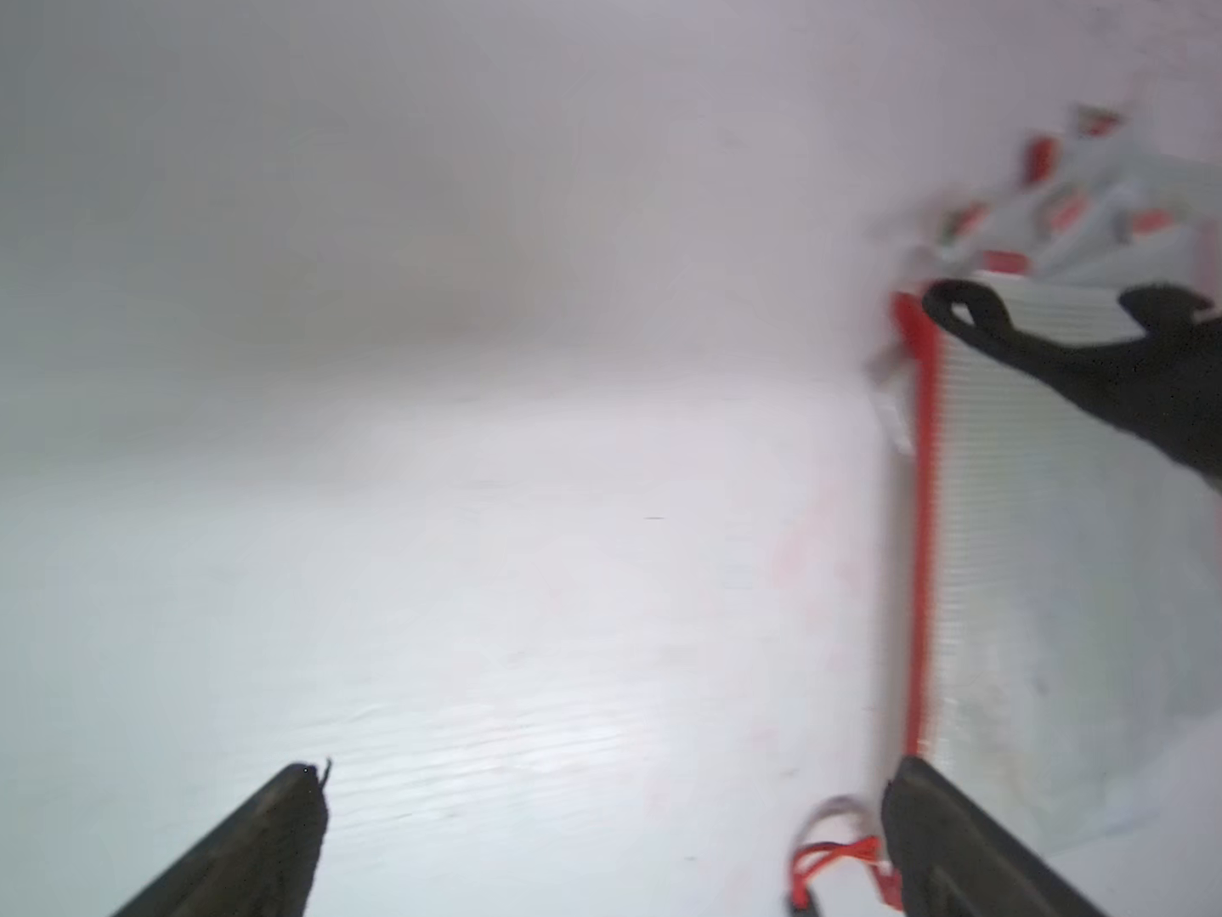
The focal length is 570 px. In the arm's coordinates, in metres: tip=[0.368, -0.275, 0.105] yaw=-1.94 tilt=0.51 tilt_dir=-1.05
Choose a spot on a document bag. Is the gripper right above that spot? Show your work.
Document bag: at (1037, 538)
Spot straight below the gripper: (509, 610)
Gap right in the picture ≈ 0.243 m
Gap up in the picture ≈ 0.005 m
Picture right, in the arm's axes = (cos(yaw), sin(yaw)) = (cos(-1.94), sin(-1.94)) = (-0.361, -0.933)
Picture up, in the arm's axes = (-sin(yaw), cos(yaw)) = (0.933, -0.361)
Move = gap right × picture right + gap up × picture up = 0.243 × (-0.361, -0.933) + 0.005 × (0.933, -0.361) = (-0.083, -0.229) m
Target = tip + move = (0.368, -0.275) + (-0.083, -0.229) = (0.285, -0.504) m
Distance to move = √((-0.083)² + (-0.229)²) = 0.244 m
Lined up (within 0.02 m)? 0.244 ≥ 0.02, so no
